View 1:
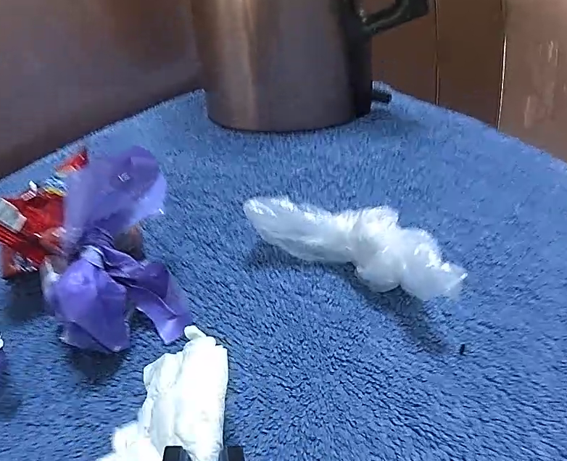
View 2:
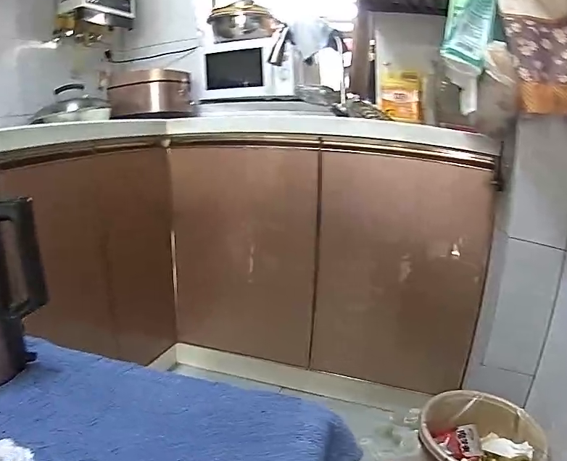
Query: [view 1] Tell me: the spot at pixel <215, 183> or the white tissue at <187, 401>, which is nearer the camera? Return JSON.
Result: {"answer": "white tissue at <187, 401>"}
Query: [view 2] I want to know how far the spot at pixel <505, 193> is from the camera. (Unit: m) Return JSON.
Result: {"answer_m": 0.919}
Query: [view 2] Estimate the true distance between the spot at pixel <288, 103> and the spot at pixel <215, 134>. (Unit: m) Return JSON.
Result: {"answer_m": 0.530}
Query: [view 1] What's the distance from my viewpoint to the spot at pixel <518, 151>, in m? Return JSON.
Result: {"answer_m": 0.329}
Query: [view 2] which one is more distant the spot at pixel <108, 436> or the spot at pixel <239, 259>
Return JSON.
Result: {"answer": "spot at pixel <239, 259>"}
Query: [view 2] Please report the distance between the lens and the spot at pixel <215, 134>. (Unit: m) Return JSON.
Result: {"answer_m": 1.207}
